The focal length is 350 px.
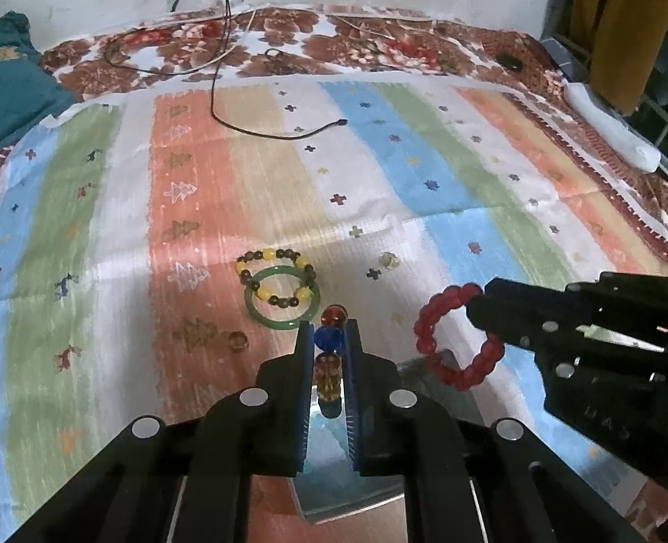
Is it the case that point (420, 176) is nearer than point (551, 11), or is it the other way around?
point (420, 176)

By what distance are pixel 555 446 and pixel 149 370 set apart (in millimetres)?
386

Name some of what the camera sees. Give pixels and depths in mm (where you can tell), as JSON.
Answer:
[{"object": "grey metal box", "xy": [349, 486], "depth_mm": 236}, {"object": "black charger cable", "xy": [265, 135]}, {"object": "multicoloured bead bracelet", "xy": [328, 356]}, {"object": "small ring", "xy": [238, 340]}, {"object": "striped cloth", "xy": [95, 271], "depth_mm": 303}, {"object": "round bead", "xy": [387, 261], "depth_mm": 376}]

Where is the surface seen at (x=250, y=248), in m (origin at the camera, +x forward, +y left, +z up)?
(0.360, 0.088, 0.023)

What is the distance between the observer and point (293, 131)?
0.50m

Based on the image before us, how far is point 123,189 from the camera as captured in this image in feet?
1.24

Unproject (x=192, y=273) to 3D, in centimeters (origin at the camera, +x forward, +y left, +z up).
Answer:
(32.8, 14.2, -0.4)

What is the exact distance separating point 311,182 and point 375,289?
0.553 ft

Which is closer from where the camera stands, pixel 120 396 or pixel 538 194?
pixel 120 396

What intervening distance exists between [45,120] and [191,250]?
1.545 ft

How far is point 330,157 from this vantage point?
0.47 metres

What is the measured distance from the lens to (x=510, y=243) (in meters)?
0.42

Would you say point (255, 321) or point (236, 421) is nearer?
point (236, 421)

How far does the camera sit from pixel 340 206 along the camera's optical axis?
0.41m

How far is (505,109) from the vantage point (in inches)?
27.67

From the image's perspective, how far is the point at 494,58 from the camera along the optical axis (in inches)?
33.45

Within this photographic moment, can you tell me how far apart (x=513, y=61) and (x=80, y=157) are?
3.849ft

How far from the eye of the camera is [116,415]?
9.07 inches
